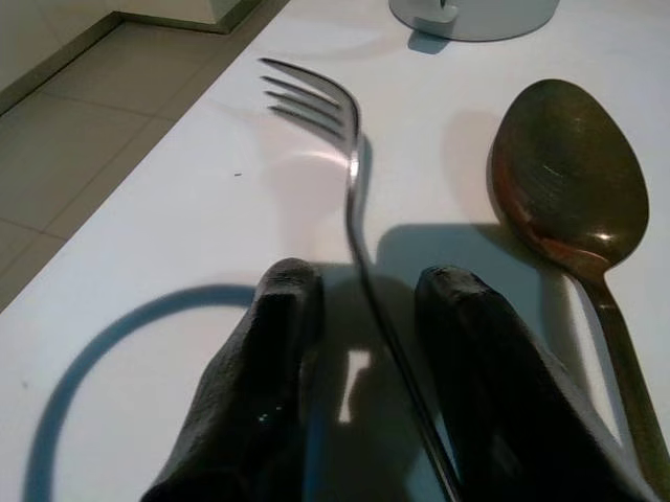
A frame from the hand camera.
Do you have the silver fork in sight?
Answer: Yep.
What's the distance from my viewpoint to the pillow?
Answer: Pillow not visible.
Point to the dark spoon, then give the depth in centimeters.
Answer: <565, 173>, 11.3 cm
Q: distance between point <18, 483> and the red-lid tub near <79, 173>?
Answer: Red-lid tub not found.
